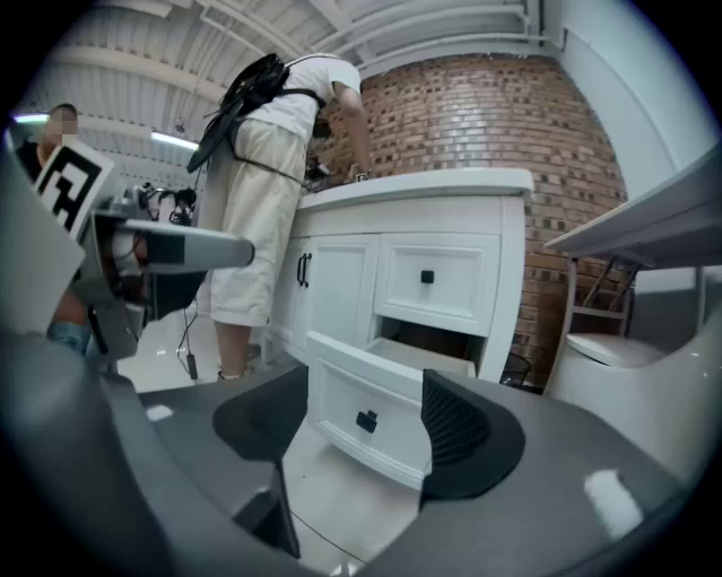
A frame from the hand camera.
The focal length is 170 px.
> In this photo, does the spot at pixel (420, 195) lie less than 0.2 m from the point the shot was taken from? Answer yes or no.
no
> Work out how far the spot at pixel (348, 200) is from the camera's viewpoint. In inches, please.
18.4 in
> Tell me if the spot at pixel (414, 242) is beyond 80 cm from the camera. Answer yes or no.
no
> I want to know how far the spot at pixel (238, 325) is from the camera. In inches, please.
18.1 in
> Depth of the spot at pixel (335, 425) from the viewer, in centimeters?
27.1 cm
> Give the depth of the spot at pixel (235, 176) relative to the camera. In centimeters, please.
38.9 cm
